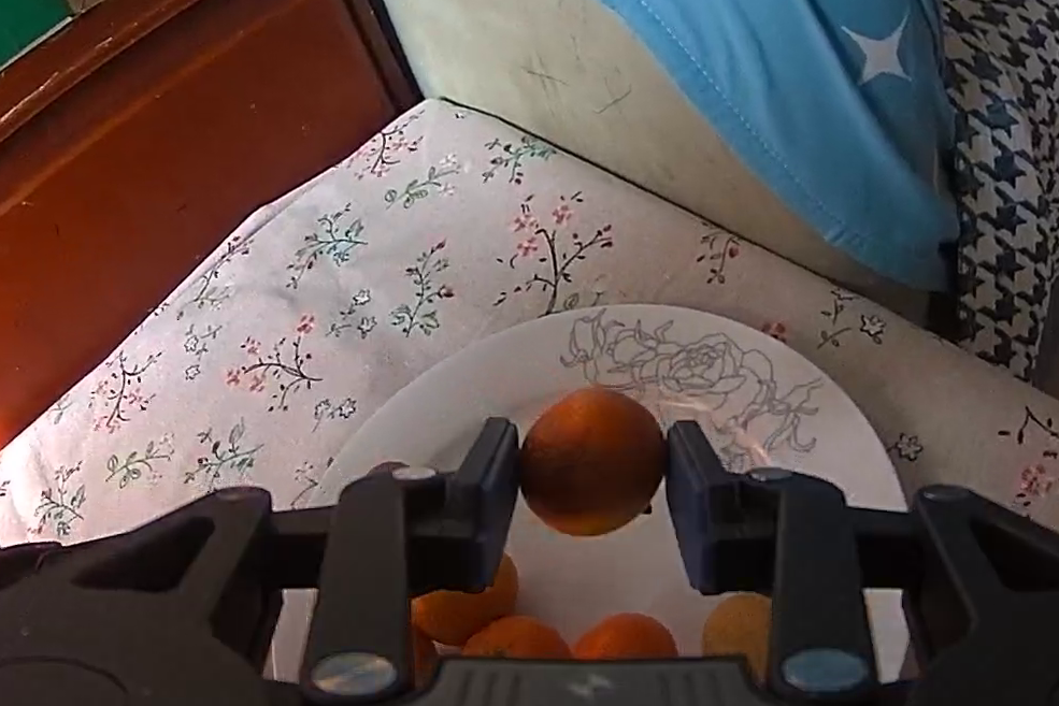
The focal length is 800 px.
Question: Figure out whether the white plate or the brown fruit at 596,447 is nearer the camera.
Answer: the brown fruit

